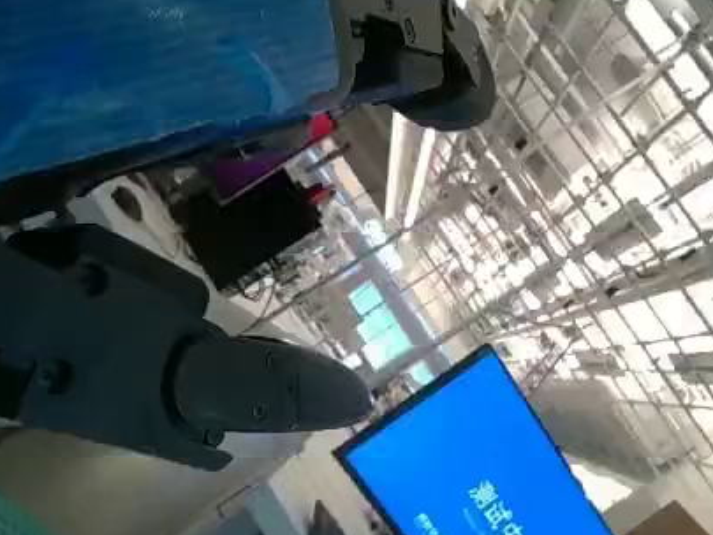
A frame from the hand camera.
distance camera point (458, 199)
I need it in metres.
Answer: Looks like 6.042 m.
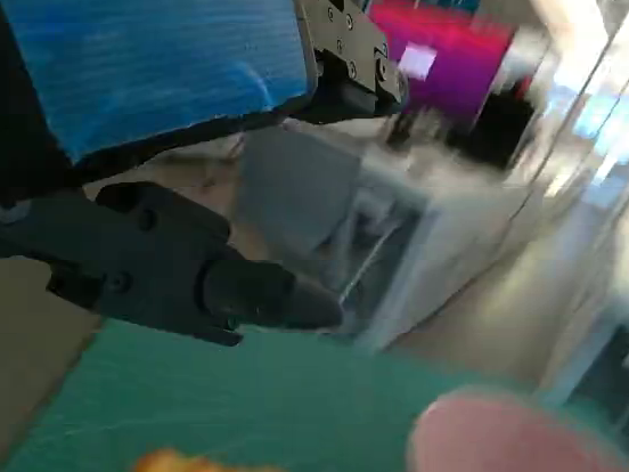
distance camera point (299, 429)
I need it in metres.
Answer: Looks like 0.384 m.
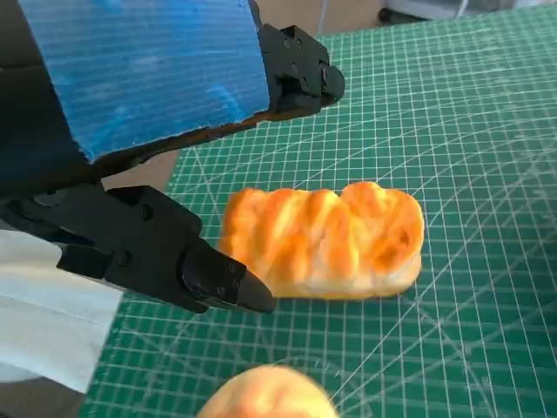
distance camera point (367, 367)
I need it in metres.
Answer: Looks like 0.174 m.
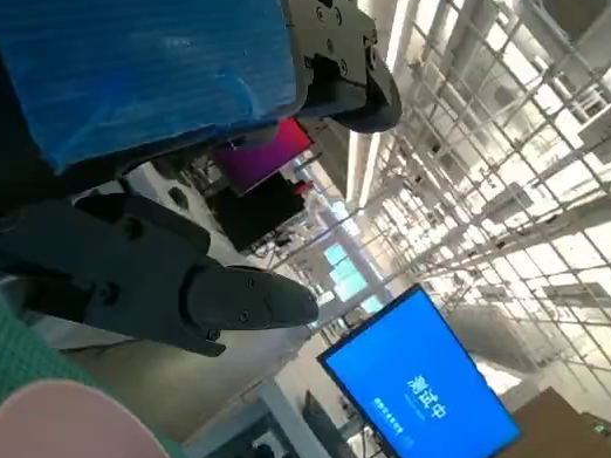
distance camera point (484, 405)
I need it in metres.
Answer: Looks like 1.125 m.
